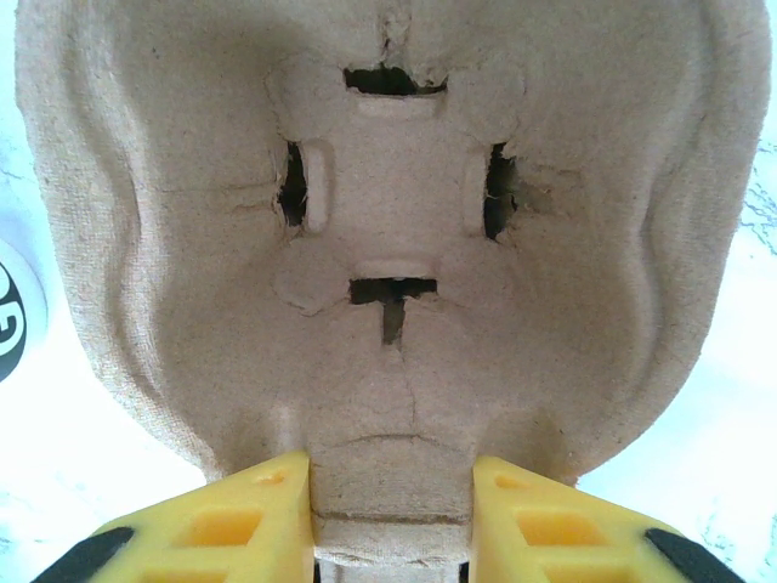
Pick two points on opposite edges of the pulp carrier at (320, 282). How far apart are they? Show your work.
Actual size: about 10.3 cm
Opposite edges: (66, 282), (719, 282)
Apparent size = 719 - 66 = 653 px
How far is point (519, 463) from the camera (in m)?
0.092
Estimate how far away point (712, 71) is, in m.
0.067
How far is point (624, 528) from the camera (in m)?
0.064
